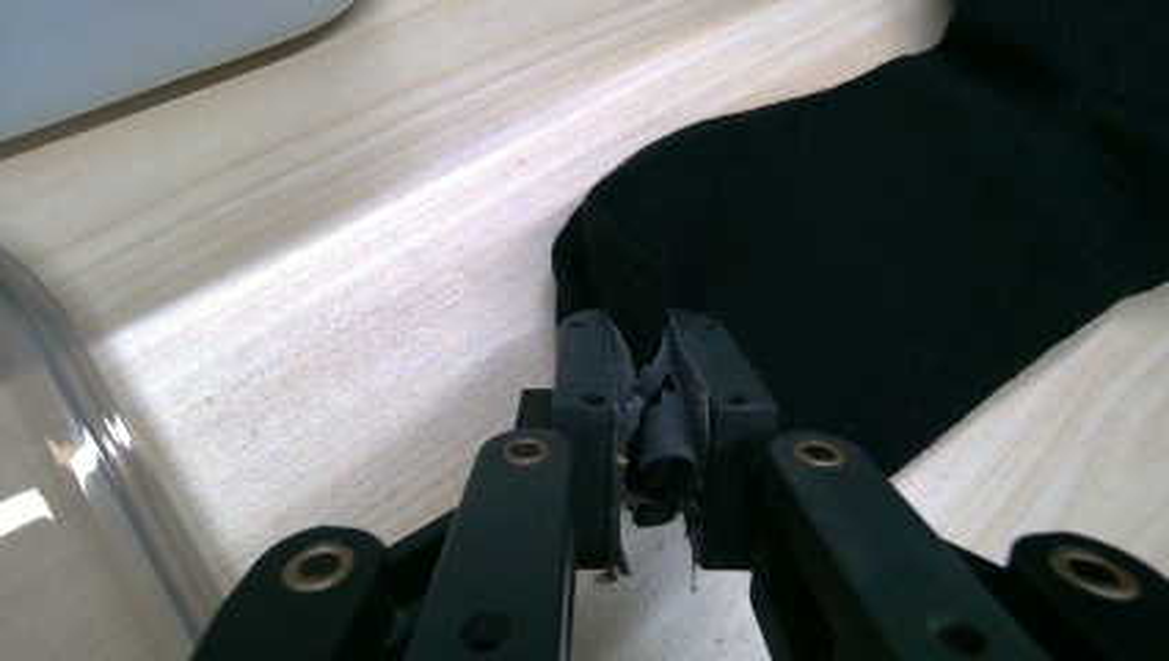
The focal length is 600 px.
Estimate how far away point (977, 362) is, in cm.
12.6
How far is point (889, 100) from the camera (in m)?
0.160
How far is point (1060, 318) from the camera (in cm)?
13.8
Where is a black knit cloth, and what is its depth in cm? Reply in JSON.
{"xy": [908, 221], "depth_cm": 13.9}
